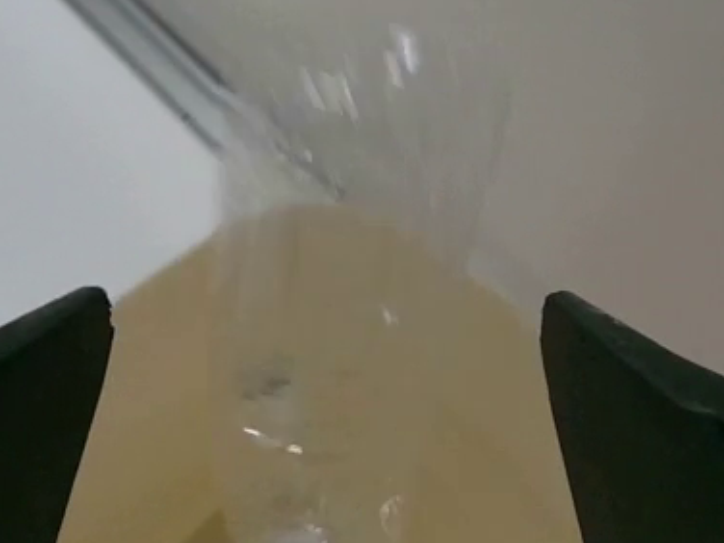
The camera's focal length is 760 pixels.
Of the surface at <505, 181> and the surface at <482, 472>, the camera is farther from the surface at <505, 181>.
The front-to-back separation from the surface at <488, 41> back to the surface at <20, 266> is 13.5 cm.
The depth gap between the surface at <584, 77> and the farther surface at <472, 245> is 14.4 cm.
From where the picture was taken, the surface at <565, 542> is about 29.3 cm away.
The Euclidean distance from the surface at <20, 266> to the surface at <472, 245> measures 30.3 cm.
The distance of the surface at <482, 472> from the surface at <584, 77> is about 18.0 cm.
